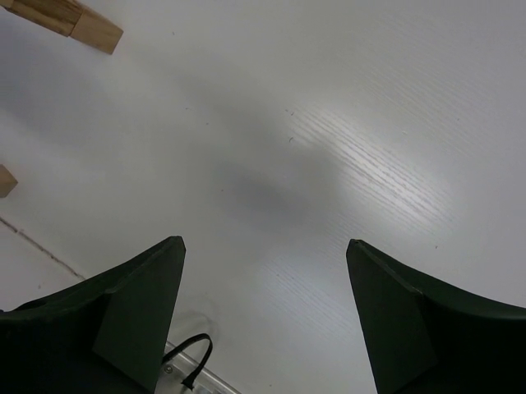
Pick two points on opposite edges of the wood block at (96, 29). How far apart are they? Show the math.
Physical size: about 3.0 cm
Edge pixels: (89, 45), (103, 17)
Size in pixels = sqrt((103 - 89)^2 + (45 - 17)^2) = 31 px
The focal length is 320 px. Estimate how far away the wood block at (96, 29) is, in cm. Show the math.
Depth = focal length * physical size / size in pixels = 320 * 3.0 / 31 = 31.0 cm
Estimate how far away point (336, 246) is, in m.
0.348
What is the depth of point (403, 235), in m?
0.335
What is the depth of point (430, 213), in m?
0.328
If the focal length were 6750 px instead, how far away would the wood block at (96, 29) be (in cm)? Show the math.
Depth = focal length * physical size / size in pixels = 6750 * 3.0 / 31 = 653.2 cm
